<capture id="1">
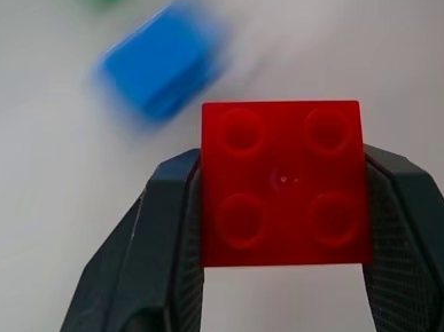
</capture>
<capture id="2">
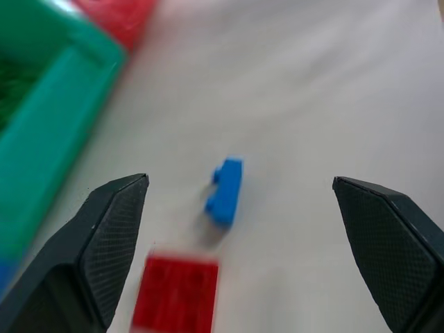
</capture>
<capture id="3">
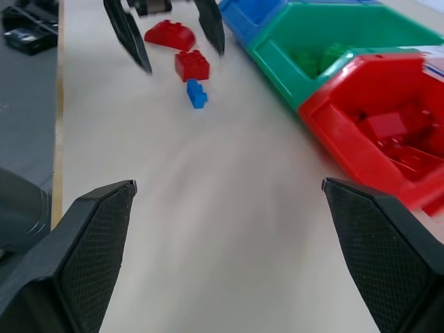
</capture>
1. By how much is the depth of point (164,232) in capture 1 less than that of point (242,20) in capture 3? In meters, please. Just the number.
0.271
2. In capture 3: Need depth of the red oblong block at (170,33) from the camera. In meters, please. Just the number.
0.345
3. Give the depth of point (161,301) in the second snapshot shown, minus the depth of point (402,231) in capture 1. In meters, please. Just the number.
0.052
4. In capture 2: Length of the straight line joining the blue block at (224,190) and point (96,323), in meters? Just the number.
0.101
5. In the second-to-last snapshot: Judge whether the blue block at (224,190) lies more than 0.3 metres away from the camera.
no
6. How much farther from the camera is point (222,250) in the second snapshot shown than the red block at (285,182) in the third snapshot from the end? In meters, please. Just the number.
0.060
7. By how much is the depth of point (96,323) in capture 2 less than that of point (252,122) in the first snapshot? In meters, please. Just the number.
0.021
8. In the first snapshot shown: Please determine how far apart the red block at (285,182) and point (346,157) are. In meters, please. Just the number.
0.013
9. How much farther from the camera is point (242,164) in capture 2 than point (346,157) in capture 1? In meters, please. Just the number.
0.087
